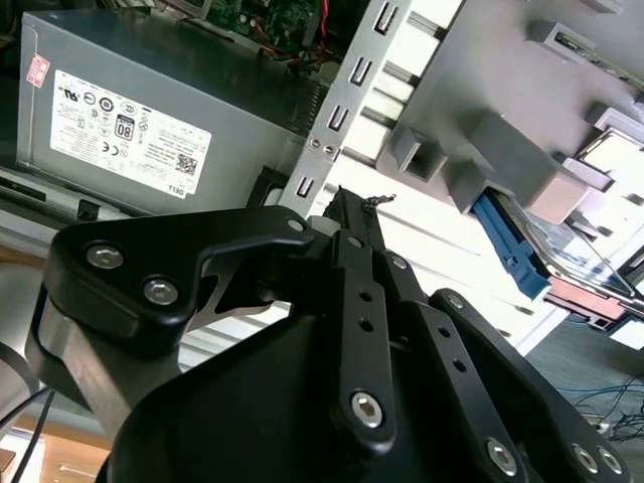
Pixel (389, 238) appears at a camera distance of 16 inches.
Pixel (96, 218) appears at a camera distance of 9 inches.
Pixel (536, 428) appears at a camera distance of 3 inches.
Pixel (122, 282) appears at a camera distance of 3 inches.
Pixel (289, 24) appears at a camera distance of 12 inches.
